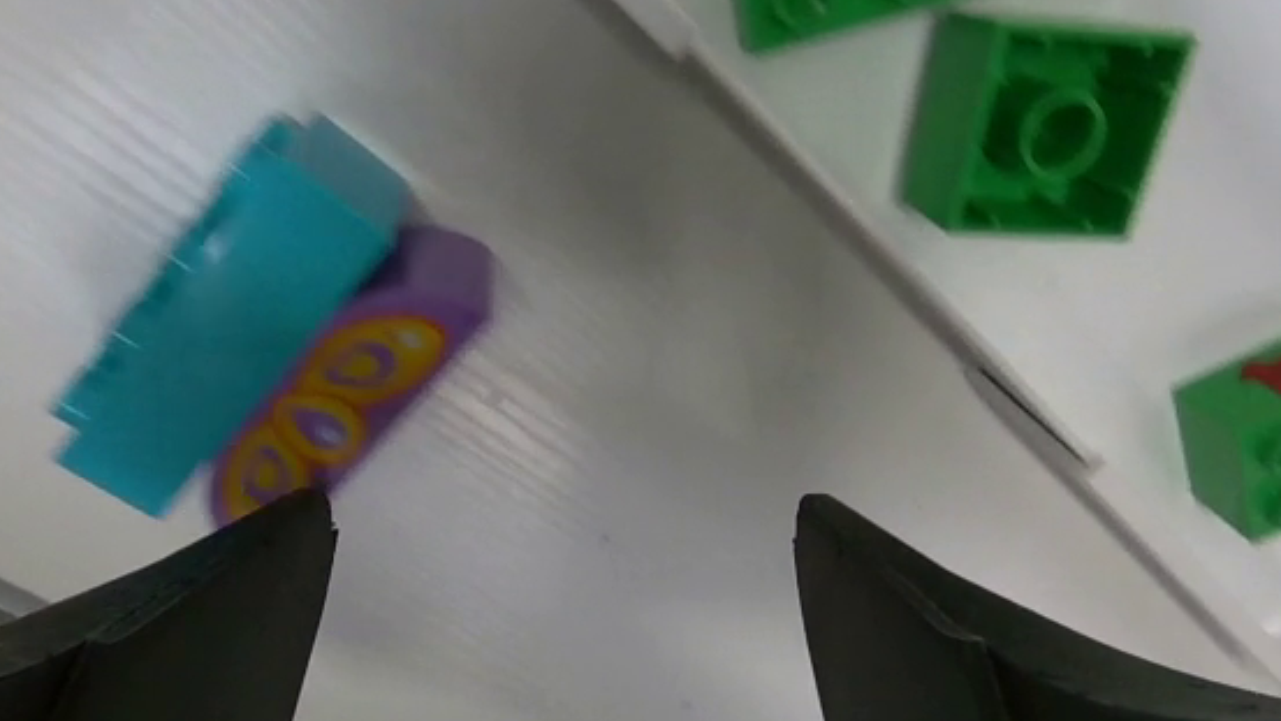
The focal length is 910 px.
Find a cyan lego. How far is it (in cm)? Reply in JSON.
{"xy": [304, 216], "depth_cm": 12.8}
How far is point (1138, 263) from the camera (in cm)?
17.5
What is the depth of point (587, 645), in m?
0.212
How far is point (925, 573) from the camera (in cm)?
10.6
